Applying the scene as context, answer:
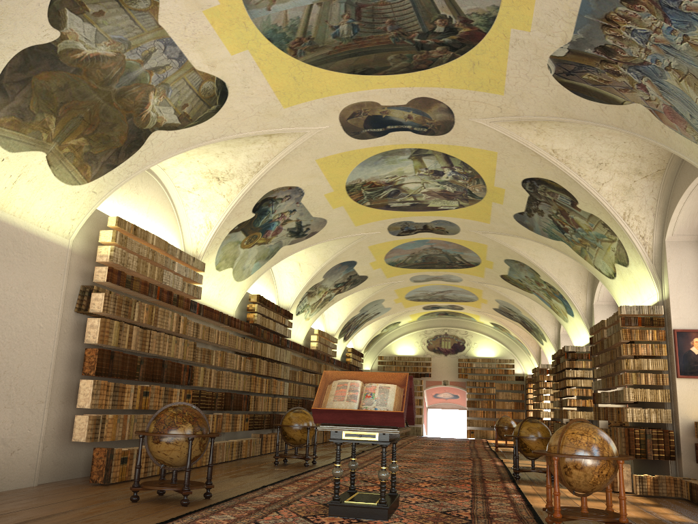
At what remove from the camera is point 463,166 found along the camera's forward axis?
14914 millimetres

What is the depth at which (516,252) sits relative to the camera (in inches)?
802

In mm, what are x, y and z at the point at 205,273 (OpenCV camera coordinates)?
(-3761, -22, 15841)

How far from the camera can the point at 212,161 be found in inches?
540

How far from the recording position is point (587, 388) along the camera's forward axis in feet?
69.6

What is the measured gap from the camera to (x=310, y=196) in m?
16.3

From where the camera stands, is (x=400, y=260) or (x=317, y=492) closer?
(x=317, y=492)

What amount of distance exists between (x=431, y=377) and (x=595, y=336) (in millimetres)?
23438

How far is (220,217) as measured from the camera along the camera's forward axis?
48.8ft

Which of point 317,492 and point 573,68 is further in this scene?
point 317,492

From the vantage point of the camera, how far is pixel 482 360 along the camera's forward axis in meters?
37.3

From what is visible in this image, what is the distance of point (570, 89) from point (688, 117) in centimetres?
200

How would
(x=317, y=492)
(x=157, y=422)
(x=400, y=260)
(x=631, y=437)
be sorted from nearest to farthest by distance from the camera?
(x=157, y=422) → (x=317, y=492) → (x=631, y=437) → (x=400, y=260)

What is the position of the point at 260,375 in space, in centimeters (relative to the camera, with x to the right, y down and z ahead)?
(-291, 334, 1990)

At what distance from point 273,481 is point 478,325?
93.7ft

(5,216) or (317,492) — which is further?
(317,492)

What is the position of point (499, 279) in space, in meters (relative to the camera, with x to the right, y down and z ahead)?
(6.31, 0.22, 25.24)

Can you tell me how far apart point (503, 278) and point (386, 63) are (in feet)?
51.0

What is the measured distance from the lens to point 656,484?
11.7 metres

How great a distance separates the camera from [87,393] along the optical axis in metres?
10.6

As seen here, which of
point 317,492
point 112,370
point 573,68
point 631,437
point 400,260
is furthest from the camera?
point 400,260

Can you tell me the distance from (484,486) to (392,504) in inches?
179

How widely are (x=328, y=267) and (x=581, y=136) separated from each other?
11939 millimetres
